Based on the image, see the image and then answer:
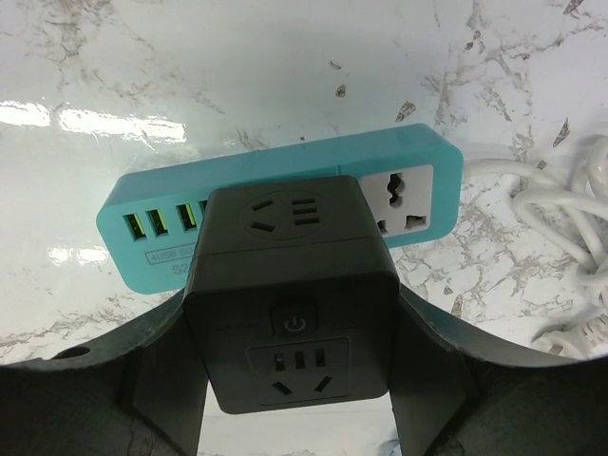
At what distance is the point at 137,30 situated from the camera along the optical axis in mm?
144

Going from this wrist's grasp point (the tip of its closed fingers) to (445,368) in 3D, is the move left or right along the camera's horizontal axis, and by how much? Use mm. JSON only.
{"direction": "right", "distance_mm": 31}

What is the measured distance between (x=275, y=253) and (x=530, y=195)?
0.154 meters

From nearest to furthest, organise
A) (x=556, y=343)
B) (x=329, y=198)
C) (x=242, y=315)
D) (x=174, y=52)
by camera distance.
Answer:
(x=242, y=315)
(x=329, y=198)
(x=174, y=52)
(x=556, y=343)

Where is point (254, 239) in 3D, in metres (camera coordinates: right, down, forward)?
(-0.015, 0.003, 0.113)

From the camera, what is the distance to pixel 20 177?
0.167 m

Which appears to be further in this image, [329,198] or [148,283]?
[148,283]

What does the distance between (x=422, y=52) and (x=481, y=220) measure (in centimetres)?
10.5

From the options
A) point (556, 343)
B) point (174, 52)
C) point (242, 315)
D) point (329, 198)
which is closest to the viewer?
point (242, 315)

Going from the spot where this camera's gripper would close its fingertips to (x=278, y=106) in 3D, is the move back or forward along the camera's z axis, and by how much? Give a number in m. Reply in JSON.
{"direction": "forward", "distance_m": 0.019}

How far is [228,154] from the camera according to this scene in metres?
0.175

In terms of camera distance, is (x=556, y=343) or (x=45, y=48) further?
(x=556, y=343)

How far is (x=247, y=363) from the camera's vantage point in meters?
0.112

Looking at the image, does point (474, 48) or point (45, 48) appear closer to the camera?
point (45, 48)

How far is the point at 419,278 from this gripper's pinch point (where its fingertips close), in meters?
0.116

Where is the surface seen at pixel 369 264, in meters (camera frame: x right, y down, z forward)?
(0.018, 0.010, 0.101)

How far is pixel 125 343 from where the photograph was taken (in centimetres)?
8.1

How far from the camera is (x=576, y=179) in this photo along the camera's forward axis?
8.19 inches

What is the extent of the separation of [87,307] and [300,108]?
16.1cm

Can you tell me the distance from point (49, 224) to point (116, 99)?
0.242ft

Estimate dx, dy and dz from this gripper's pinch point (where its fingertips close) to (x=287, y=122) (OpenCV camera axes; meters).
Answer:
(-0.005, -0.070, 0.023)

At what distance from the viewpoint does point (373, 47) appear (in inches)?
6.32

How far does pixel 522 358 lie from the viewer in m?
0.065

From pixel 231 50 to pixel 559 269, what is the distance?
0.248 meters

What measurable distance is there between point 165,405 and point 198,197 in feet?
0.276

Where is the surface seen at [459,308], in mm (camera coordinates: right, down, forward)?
(108, 55, 256)

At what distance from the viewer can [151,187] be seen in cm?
15.6
